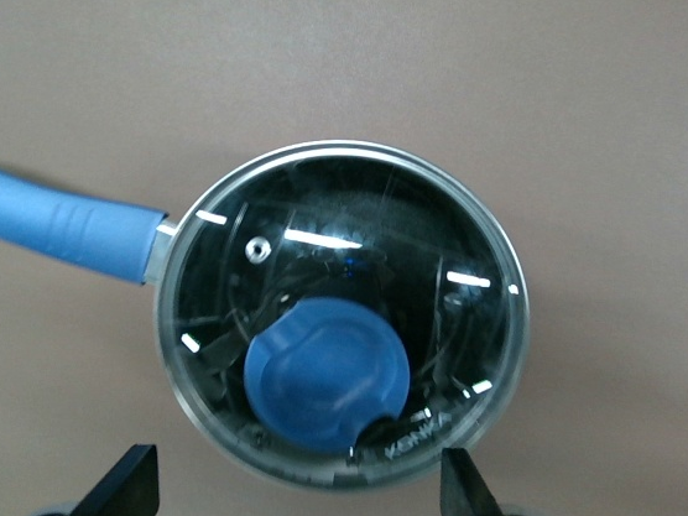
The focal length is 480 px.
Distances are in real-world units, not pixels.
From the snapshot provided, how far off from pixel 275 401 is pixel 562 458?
9.55 inches

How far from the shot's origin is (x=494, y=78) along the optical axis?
0.28m

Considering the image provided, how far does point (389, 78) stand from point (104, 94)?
0.17m

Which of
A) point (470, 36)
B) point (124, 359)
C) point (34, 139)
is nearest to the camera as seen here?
point (470, 36)

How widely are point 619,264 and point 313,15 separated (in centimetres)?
23.4

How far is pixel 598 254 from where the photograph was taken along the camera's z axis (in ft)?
0.97

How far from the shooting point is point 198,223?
216 mm

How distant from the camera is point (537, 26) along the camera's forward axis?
0.27 m

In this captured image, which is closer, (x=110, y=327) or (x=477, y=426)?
(x=477, y=426)

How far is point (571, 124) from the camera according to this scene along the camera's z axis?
28.0 centimetres

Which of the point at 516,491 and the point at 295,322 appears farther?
the point at 516,491

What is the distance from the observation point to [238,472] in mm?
338

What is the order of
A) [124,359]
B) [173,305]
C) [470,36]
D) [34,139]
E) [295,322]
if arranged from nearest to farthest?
1. [295,322]
2. [173,305]
3. [470,36]
4. [34,139]
5. [124,359]

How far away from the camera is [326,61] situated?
0.915ft

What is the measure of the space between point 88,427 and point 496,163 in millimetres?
331

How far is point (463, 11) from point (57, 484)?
16.69 inches

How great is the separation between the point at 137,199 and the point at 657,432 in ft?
1.22

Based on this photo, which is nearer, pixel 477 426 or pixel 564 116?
pixel 477 426

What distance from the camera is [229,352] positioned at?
234mm

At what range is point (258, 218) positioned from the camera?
211 mm

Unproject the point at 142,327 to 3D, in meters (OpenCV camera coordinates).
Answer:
(-0.136, 0.047, 0.318)

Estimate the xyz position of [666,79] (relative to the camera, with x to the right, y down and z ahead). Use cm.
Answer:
(17.9, -9.9, 27.3)

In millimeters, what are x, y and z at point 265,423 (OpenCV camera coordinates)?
(-30, 63, 180)
